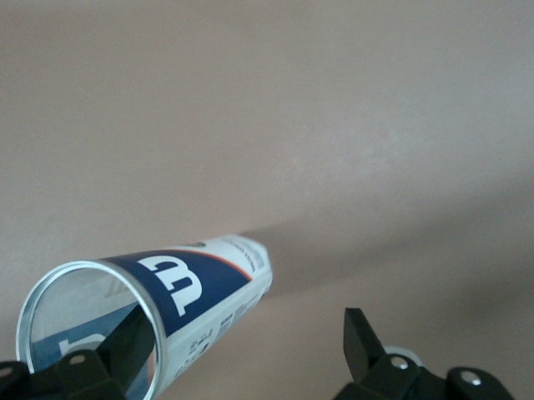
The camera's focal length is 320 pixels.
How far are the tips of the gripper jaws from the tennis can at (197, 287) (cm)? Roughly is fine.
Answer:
3
